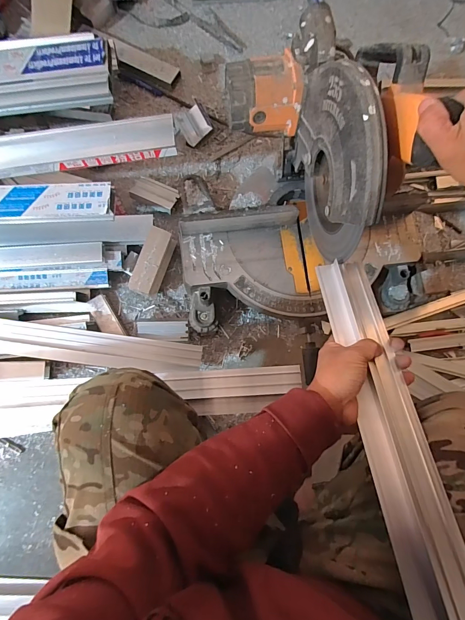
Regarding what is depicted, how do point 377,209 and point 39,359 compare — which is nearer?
point 377,209

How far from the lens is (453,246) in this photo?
2.673 feet

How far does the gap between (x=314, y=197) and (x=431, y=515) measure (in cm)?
46.0

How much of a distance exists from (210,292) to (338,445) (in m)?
0.362

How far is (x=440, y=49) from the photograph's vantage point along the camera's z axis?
90.4cm

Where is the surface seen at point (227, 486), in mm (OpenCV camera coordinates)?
(-4, 165, 308)

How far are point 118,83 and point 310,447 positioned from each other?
95.1cm

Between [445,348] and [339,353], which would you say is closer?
[339,353]

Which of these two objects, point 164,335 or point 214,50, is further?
point 214,50

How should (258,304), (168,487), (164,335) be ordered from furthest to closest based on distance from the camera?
(164,335) > (258,304) > (168,487)

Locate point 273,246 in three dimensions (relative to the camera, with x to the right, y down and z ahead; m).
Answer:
(0.084, -0.130, 0.674)

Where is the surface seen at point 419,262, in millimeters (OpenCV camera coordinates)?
(387, -99, 680)

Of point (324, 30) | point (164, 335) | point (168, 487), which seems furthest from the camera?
point (164, 335)

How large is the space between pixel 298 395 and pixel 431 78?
101.0 centimetres

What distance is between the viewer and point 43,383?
28.52 inches

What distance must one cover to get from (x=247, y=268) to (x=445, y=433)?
0.420m

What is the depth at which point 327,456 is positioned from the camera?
574mm

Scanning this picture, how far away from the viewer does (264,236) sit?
2.228ft

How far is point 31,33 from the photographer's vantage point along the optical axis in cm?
81.5

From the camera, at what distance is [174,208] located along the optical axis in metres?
0.787

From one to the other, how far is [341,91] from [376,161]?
111 mm

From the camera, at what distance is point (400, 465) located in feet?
1.179

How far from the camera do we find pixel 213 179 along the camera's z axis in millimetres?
815
